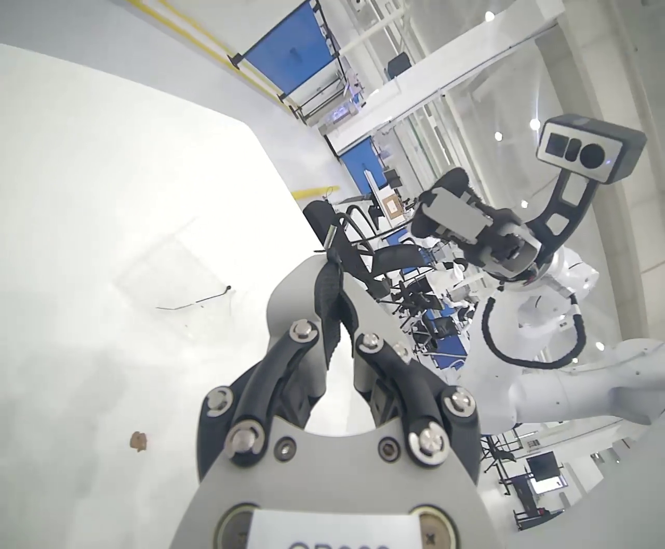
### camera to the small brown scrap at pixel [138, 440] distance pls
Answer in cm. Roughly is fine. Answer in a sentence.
Seen from the camera, the small brown scrap at pixel [138, 440] lies at a depth of 16 centimetres.

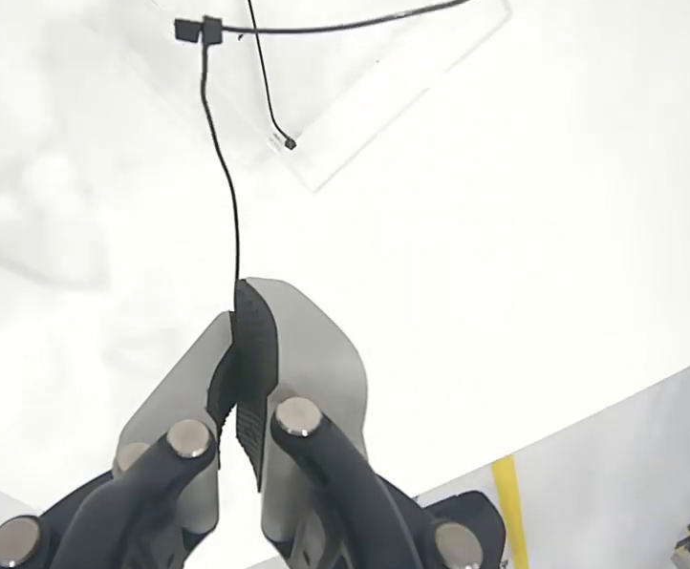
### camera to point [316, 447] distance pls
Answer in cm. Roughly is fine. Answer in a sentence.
Seen from the camera, point [316, 447] lies at a depth of 8 centimetres.

